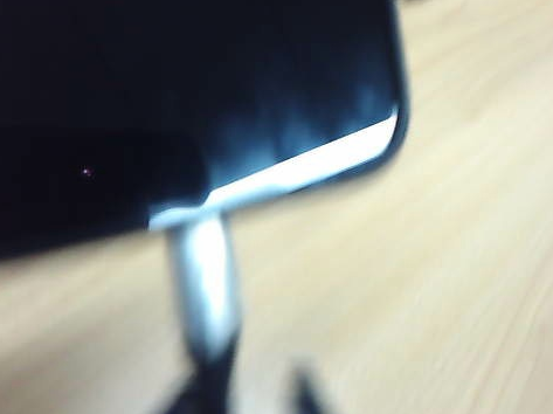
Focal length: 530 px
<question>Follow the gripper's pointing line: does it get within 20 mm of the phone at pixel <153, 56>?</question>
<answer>Nope.</answer>
